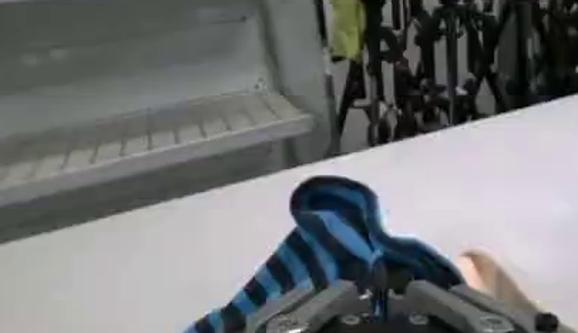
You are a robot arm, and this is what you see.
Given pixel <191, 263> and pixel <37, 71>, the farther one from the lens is pixel <37, 71>.
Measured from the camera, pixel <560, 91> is one thousand three hundred seventeen millimetres away.
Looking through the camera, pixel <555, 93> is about one thousand three hundred sixteen millimetres away.
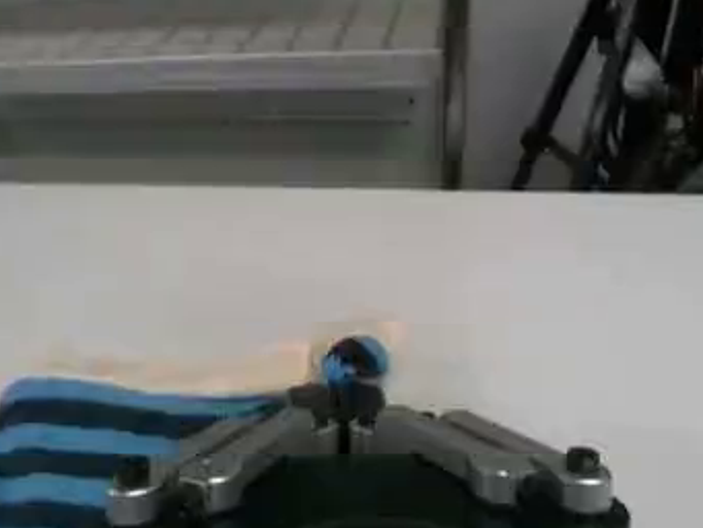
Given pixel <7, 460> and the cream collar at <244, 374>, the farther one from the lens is the cream collar at <244, 374>.
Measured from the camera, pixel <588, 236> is three hundred one millimetres away.
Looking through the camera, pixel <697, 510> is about one hundred eighty-four millimetres away.
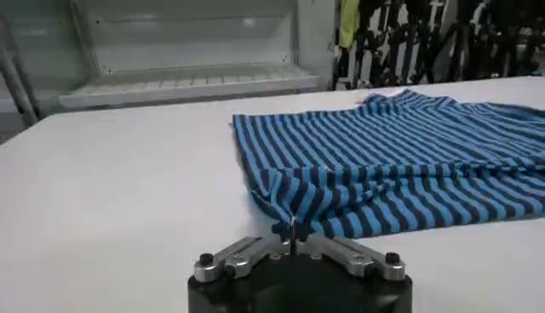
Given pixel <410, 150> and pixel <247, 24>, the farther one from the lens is pixel <247, 24>.
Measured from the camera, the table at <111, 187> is three hundred twelve millimetres away.
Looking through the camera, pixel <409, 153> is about three hundred fifty-two millimetres away.
